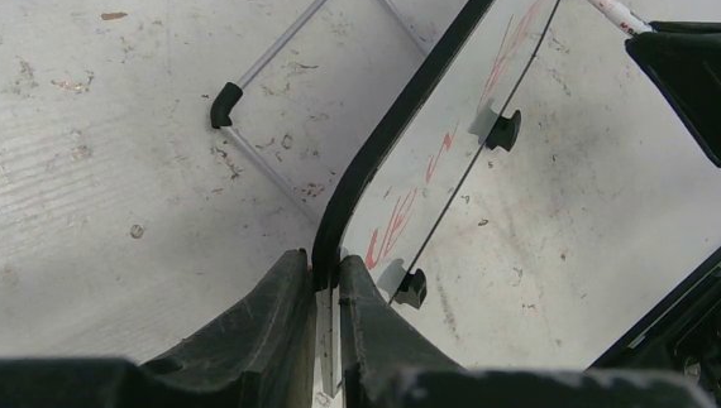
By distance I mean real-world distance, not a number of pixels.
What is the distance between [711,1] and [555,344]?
0.482m

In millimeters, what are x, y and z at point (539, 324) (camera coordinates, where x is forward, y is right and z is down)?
(433, 140, 94)

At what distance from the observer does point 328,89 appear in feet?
1.122

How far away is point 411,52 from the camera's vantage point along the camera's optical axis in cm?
38.3

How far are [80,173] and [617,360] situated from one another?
1.497 feet

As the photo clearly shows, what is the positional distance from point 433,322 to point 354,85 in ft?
0.547

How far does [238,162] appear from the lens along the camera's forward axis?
0.304 metres

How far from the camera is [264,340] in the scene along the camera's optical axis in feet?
0.279

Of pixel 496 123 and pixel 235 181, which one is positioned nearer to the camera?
pixel 235 181

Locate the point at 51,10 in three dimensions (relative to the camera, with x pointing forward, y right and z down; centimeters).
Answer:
(25.6, -14.9, -9.3)

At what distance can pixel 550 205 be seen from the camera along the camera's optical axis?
453mm

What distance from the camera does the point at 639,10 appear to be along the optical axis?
21.92 inches

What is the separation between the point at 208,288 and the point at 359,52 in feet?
0.588

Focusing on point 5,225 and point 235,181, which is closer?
point 5,225

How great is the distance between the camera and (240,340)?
85 millimetres

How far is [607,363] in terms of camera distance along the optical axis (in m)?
0.480

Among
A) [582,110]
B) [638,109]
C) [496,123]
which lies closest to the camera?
[496,123]

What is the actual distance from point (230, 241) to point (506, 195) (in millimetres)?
224

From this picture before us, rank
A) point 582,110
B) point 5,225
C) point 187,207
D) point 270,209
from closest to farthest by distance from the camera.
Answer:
point 5,225
point 187,207
point 270,209
point 582,110

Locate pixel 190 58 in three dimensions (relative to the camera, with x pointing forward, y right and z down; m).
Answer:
(0.294, -0.093, -0.079)

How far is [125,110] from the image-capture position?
27.2 centimetres

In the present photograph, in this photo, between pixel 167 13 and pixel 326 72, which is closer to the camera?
pixel 167 13

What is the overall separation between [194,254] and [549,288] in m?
0.290
